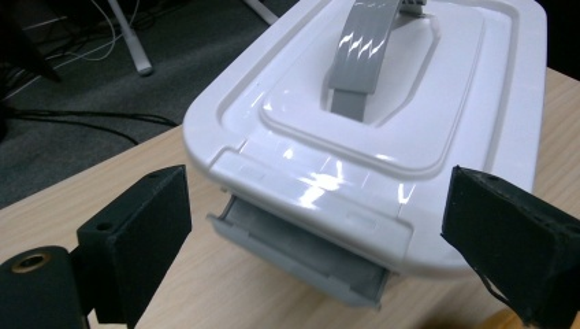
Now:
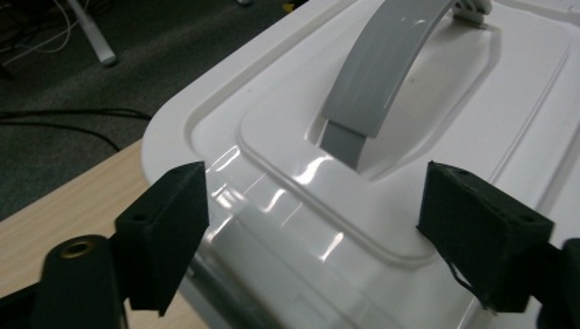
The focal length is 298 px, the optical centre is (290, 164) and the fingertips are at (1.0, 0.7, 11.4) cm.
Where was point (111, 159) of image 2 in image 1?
[137, 148]
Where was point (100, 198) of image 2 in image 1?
[128, 177]
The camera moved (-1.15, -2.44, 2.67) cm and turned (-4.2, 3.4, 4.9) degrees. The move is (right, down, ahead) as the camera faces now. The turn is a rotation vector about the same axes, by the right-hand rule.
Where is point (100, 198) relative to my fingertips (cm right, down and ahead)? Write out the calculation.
In image 1: (128, 177)
Lens distortion: small
With the camera's turn undone = (128, 177) rotated by (4.2, -3.4, -4.9) degrees = (106, 170)
Parallax in y = 170 - 198 = -28 px
Pixels from centre = 170 - 164 = 6 px
Depth = (focal length · move down - pixels from centre · move ahead) / parallax = (298 · (-2.44) - 6 · 2.67) / (-28) = (-727.12 - 16.02) / (-28) = -743.14 / (-28) = 26.5 cm
Right of the camera = (x - centre x) · depth / focal length = (100 - 290) · 26.5 / 298 = -16.9 cm
Down from the camera = (y - centre y) · depth / focal length = (198 - 164) · 26.5 / 298 = 3.0 cm
Offset = (right, down, depth) - fingertips = (-16.9, 3.0, 26.5) - (1.0, 0.7, 11.4) = (-17.9, 2.3, 15.1) cm
Would the fingertips close on that exact spot? no
